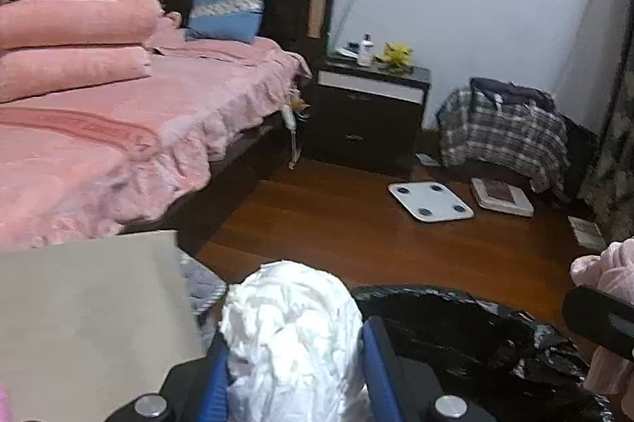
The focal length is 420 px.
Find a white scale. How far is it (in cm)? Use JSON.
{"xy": [430, 200], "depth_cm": 166.9}
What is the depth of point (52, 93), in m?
1.147
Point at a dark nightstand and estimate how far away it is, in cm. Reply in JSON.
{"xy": [365, 104], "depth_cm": 171.2}
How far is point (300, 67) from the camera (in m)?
1.844
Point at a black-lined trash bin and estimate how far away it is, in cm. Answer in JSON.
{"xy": [486, 326], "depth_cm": 38.4}
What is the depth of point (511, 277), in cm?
129.0
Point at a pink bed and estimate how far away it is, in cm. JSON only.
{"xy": [14, 152], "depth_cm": 76.8}
